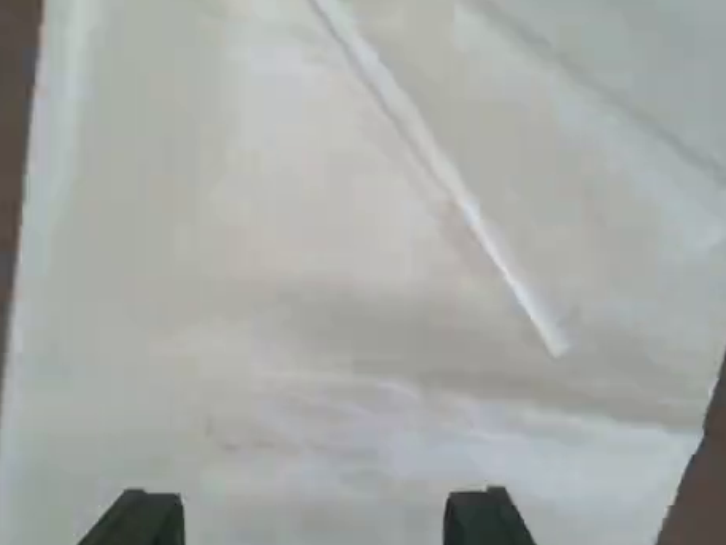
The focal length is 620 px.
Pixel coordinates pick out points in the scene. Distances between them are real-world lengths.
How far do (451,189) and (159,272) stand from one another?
190 millimetres

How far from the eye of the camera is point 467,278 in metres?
0.39

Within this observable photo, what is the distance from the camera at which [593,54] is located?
0.37 m

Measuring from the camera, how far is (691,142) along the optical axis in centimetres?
38.2

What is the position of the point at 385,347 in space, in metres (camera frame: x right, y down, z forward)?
(0.014, 0.048, 0.395)

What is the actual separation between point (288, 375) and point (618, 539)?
256 millimetres

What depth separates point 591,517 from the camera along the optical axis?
414 millimetres

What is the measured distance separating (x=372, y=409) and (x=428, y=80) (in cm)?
20.9

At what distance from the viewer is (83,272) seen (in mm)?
385

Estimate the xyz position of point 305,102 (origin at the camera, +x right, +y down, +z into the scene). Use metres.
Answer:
(-0.034, -0.102, 0.375)

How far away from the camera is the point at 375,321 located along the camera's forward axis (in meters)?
0.39

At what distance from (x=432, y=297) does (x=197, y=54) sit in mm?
204

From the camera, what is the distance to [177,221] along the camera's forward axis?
15.05 inches

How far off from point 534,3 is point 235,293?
25.0 centimetres

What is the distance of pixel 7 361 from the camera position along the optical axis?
391 mm

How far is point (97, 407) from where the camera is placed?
396mm

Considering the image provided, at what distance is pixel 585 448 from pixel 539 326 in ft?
0.30

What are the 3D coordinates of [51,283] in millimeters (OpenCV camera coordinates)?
(-197, 7, 386)
